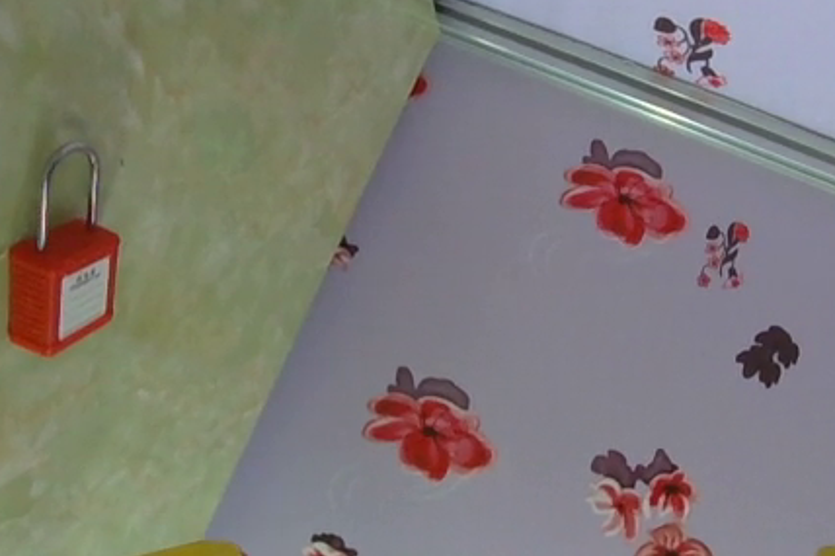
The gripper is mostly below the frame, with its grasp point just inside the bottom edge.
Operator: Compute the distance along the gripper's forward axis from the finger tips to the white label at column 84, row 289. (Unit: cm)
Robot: 20.5 cm
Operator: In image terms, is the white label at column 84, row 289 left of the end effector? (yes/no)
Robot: yes
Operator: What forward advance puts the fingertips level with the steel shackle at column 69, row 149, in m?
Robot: 0.220 m
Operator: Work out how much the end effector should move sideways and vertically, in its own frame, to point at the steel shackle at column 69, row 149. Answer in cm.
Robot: left: 18.4 cm, down: 2.5 cm
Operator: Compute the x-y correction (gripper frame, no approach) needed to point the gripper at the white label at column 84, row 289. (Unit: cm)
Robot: left: 18.5 cm, down: 8.0 cm
